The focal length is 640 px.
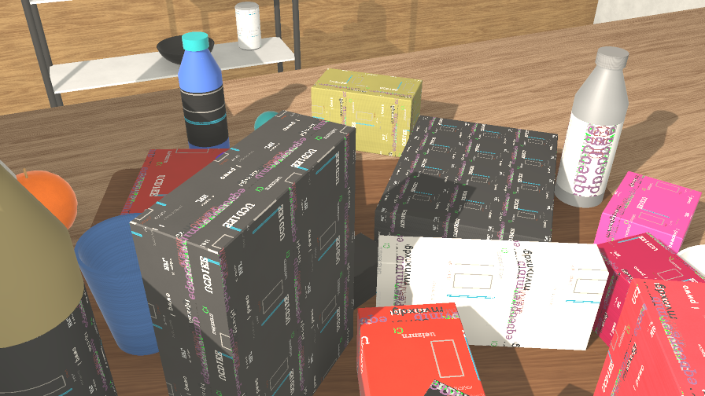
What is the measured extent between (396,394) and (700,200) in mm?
505

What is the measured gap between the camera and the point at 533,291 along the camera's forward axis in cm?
51.0

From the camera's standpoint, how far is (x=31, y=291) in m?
0.335

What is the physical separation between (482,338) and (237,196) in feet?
0.905

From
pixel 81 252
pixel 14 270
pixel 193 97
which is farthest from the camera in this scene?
pixel 193 97

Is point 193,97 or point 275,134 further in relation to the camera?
point 193,97

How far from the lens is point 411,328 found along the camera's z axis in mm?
471

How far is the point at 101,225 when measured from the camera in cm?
52.4

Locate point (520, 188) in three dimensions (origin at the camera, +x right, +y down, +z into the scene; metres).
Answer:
(0.169, -0.010, 0.643)

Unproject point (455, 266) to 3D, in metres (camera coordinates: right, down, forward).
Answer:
(0.080, 0.054, 0.501)

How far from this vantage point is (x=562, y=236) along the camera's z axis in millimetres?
678

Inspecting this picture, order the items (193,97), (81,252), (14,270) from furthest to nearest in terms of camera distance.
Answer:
1. (193,97)
2. (81,252)
3. (14,270)

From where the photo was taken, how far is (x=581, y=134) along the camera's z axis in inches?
26.78

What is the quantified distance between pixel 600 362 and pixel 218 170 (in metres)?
0.357

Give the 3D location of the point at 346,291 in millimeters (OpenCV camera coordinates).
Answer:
(-5, 75, 510)

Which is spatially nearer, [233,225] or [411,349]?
[233,225]

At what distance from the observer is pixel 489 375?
0.521m

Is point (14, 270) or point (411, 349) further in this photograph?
point (411, 349)

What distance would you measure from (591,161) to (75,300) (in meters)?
0.535

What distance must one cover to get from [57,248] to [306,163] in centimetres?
15.0

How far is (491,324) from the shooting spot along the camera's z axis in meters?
0.533

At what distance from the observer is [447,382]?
1.411 feet

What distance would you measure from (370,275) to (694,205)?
0.334 meters
